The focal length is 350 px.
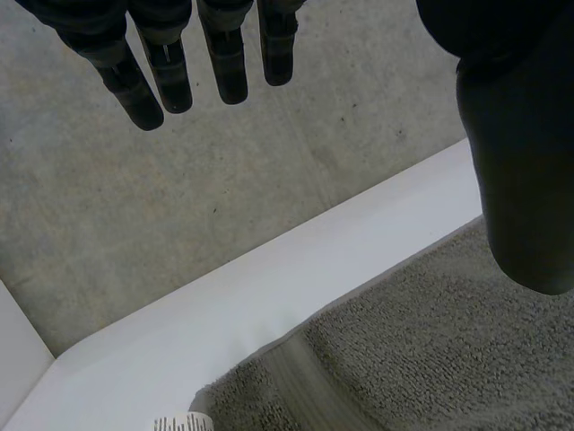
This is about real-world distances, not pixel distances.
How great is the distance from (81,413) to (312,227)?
426 millimetres

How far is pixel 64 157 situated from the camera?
58.1cm

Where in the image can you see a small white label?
[184, 422]

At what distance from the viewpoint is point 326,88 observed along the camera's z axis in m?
0.69

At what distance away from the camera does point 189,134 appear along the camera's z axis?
0.63 metres

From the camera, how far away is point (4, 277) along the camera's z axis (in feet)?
1.89

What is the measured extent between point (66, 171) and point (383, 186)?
0.57 meters

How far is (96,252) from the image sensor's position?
61.0 centimetres

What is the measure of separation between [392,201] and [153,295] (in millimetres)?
454

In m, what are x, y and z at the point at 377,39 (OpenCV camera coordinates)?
(0.182, -0.366, 0.713)

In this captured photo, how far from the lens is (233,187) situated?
66.4 cm

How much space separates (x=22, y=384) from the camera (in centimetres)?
48.9

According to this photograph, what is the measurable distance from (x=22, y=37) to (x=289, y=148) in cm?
46.5

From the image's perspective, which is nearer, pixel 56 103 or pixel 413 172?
pixel 56 103

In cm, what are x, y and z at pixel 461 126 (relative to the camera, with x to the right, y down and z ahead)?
(39.1, -20.8, 78.9)

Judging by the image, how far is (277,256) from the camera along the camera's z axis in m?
0.57

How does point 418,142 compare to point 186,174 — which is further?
point 418,142
